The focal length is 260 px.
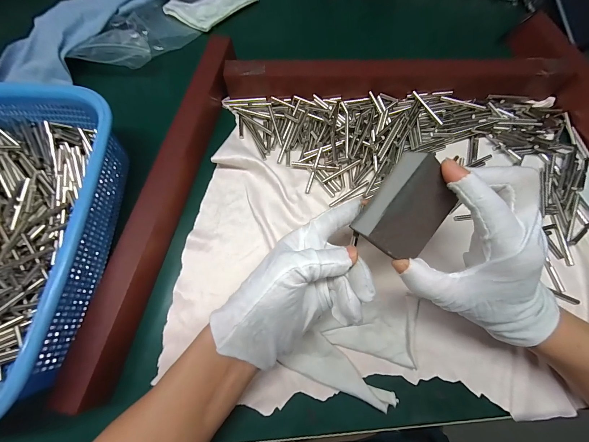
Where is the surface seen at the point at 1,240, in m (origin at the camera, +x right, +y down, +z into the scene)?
(-0.289, 0.019, 0.253)

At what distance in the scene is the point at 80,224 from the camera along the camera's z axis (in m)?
0.200

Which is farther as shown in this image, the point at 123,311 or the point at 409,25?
the point at 409,25

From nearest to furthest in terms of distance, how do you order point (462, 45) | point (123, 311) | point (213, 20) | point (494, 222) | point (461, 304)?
1. point (494, 222)
2. point (461, 304)
3. point (123, 311)
4. point (213, 20)
5. point (462, 45)

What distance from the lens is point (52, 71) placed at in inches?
12.47

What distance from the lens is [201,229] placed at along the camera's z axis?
27.3cm

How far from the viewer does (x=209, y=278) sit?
256 millimetres

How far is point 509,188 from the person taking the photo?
0.164 metres

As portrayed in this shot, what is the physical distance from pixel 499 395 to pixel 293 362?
0.176 meters

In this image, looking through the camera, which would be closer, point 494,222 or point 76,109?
point 494,222

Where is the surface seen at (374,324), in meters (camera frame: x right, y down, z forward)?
(0.072, 0.094, 0.233)

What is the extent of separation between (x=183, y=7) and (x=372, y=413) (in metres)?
0.554

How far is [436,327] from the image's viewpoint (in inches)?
9.52

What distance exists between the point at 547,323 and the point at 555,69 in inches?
11.52

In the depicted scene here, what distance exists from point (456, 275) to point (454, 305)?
22 mm

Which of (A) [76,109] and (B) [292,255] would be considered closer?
(B) [292,255]

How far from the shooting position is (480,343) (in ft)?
0.773

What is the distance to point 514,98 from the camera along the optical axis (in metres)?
0.312

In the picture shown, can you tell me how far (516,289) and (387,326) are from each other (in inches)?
4.12

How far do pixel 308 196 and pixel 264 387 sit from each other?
0.187 meters

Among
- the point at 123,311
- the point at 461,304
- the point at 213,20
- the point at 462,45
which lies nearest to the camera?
the point at 461,304

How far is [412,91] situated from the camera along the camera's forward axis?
312 millimetres

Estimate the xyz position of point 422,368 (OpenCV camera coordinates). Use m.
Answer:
(0.113, 0.130, 0.227)
